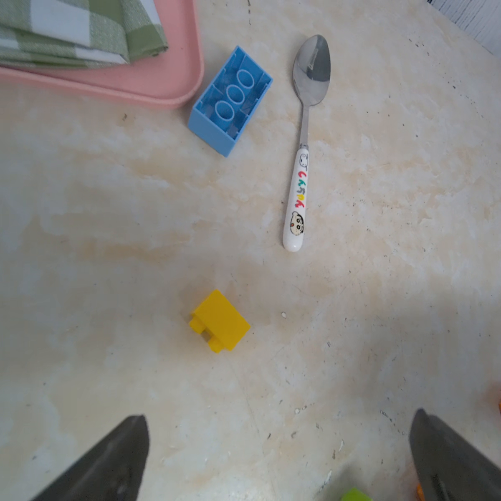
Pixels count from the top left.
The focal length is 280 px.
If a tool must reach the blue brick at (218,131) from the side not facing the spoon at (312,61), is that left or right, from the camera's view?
Left.
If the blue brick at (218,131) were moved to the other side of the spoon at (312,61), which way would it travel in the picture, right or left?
Right.
